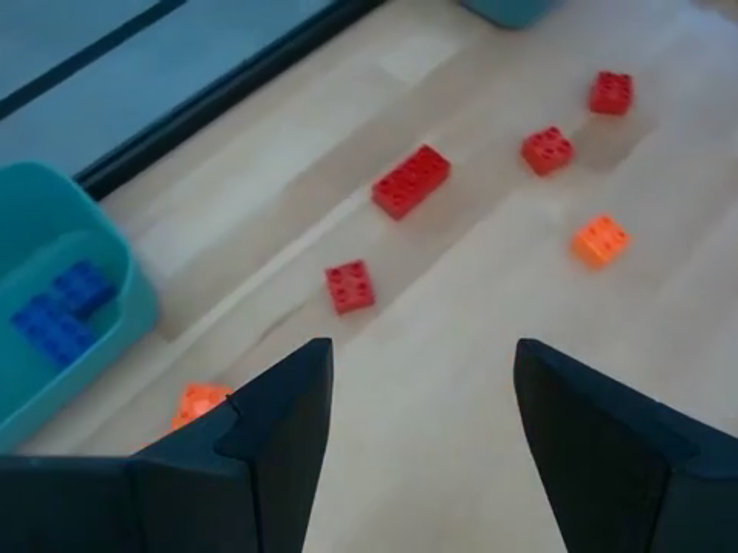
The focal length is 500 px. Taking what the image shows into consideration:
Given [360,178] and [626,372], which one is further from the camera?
[360,178]

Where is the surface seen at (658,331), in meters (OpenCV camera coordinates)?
(0.223, 0.042, 0.377)

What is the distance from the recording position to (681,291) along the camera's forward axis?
39.1 cm

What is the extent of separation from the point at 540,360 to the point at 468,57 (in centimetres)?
46.8

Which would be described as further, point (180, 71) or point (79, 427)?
point (180, 71)

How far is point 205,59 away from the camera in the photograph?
1.562m

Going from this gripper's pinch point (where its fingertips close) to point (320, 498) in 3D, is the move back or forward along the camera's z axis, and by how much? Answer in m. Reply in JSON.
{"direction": "forward", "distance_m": 0.223}

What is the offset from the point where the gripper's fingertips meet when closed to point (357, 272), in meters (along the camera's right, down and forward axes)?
(-0.020, -0.023, 0.267)

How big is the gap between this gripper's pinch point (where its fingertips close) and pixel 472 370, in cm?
27.0

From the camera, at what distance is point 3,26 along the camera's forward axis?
65.18 inches

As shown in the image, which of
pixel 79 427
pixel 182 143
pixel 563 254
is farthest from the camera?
pixel 182 143

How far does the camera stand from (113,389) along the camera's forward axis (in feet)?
1.187

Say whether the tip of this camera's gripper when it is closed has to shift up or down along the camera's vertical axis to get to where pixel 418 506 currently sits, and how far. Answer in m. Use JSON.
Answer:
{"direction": "down", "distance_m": 0.133}

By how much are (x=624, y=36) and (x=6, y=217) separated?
581 millimetres

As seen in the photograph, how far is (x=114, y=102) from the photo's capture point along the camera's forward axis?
149.4 centimetres

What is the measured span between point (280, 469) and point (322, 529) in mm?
290

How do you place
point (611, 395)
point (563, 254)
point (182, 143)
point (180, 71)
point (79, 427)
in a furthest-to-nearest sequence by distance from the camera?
1. point (180, 71)
2. point (182, 143)
3. point (563, 254)
4. point (79, 427)
5. point (611, 395)

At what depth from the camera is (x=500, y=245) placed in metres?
0.409

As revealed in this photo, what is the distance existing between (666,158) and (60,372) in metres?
0.520

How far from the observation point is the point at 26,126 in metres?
1.466

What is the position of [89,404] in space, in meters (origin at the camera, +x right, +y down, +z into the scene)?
(-0.201, 0.093, 0.358)

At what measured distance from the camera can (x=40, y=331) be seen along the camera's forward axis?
1.150 ft

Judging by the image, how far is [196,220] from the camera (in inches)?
16.48

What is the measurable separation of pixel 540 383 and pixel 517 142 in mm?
401

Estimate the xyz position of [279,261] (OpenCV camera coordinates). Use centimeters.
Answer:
(-7.2, -1.2, 40.3)

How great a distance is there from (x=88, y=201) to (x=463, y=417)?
0.964 ft

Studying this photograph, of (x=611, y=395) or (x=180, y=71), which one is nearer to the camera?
(x=611, y=395)
